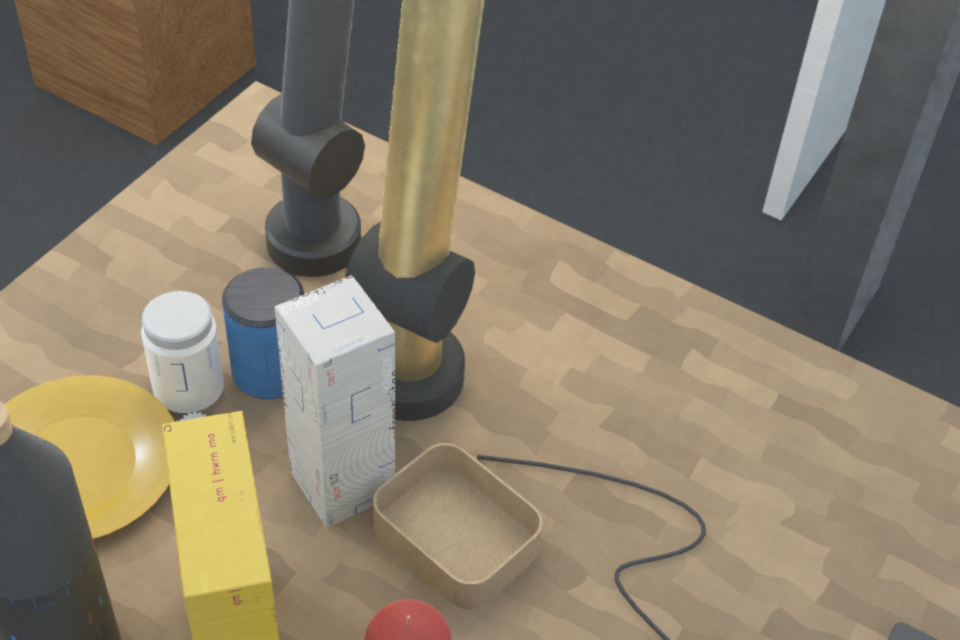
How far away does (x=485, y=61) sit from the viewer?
282.9 cm

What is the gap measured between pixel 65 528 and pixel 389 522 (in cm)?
30.6

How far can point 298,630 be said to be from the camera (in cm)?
117.5

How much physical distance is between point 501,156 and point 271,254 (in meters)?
1.245

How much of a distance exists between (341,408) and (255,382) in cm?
20.6

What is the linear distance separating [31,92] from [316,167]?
5.151ft

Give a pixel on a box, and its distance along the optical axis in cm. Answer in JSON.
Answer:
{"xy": [219, 530], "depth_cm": 98.5}

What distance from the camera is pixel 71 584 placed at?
1025 millimetres

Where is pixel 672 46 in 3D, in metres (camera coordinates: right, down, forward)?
(0.393, -0.558, 2.890)

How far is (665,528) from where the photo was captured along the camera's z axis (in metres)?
1.259

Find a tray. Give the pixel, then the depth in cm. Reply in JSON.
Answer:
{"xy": [457, 525], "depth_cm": 124.8}

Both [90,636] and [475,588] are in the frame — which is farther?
[475,588]

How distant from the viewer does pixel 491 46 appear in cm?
286.3

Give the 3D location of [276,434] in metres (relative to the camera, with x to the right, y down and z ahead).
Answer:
(-0.188, 0.106, 1.309)

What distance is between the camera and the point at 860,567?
124.1cm

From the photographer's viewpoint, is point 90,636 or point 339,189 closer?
point 90,636

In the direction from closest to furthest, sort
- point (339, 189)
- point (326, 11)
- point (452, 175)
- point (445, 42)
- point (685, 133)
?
point (445, 42) → point (452, 175) → point (326, 11) → point (339, 189) → point (685, 133)

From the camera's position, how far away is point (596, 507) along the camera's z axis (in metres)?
1.271

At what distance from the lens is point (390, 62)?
2.814 meters
